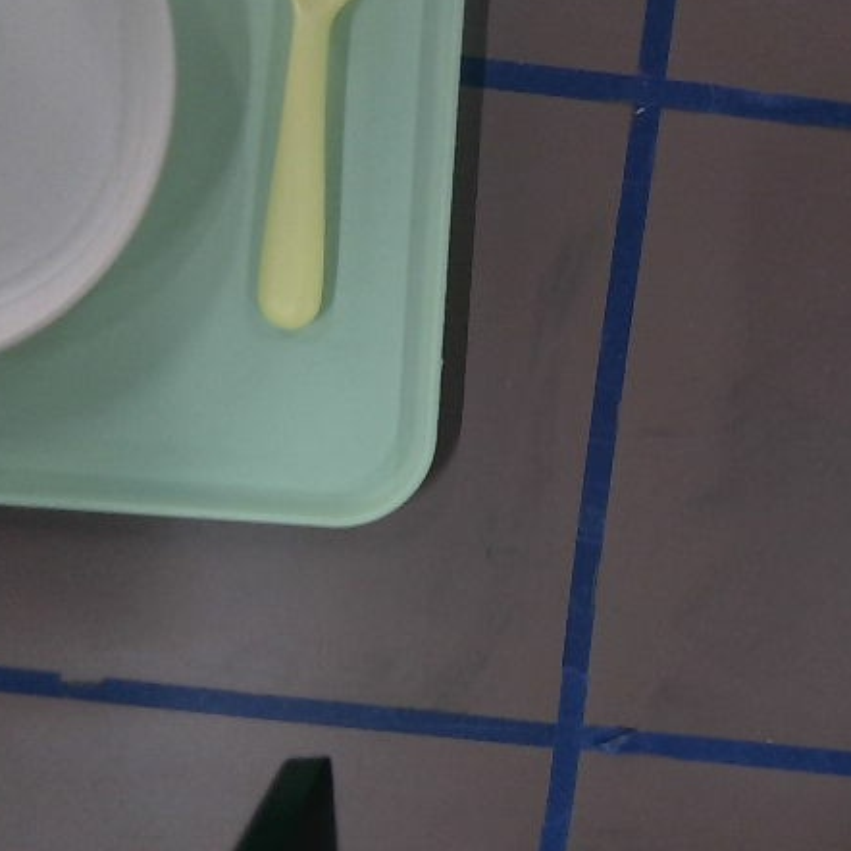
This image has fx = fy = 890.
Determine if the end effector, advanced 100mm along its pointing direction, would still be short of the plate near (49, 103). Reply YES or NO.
YES
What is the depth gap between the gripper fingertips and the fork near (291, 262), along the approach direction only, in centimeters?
16.0cm
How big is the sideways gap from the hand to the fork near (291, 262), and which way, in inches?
left: 3.8in
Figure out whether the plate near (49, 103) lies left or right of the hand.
left
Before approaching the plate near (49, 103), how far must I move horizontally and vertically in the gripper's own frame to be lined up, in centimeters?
left: 17.8cm / up: 16.2cm
